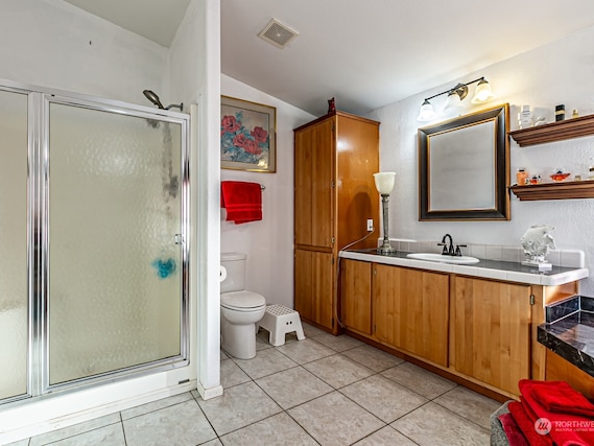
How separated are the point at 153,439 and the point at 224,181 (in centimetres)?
206

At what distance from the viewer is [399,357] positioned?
96.4 inches

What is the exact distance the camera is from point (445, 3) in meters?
1.84

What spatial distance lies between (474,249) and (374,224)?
3.13 ft

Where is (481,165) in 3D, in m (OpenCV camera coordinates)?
(1.43, -0.45, 2.38)

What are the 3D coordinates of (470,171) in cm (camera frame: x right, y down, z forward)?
(139, -41, 245)

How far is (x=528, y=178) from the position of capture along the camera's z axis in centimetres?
212

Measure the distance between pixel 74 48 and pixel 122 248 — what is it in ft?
5.85

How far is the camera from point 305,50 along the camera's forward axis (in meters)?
2.45

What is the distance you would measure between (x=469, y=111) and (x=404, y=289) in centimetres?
154

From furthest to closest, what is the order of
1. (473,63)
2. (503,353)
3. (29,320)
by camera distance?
(473,63) → (503,353) → (29,320)

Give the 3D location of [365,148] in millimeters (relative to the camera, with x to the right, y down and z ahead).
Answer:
(699, -762, 3076)

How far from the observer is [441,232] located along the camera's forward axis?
2662 mm

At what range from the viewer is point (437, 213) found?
265cm

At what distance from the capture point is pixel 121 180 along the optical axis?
1785 millimetres

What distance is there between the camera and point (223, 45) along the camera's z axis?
2.52 m

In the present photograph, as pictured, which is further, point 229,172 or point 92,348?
point 229,172

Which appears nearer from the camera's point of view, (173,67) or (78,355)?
(78,355)

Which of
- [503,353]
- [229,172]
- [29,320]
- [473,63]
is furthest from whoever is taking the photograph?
[229,172]

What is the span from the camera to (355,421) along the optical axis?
166cm

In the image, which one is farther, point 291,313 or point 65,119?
point 291,313

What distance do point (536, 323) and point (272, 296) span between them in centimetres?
227

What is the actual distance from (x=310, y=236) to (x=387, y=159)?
113cm
